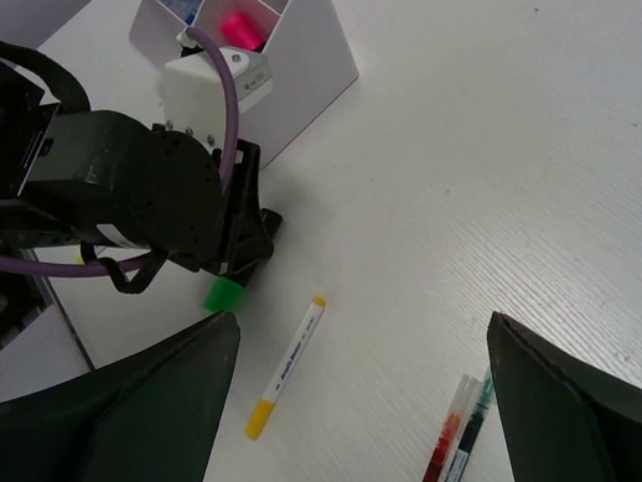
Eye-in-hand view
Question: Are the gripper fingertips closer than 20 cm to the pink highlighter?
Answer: no

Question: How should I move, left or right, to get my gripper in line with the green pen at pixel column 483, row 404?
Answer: right

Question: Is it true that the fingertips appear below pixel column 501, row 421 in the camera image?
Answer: no

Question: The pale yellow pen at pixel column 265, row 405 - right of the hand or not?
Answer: no

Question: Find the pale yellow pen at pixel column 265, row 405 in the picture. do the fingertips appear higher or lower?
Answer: higher

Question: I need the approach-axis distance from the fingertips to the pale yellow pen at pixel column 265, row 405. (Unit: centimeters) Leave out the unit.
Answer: 7.8

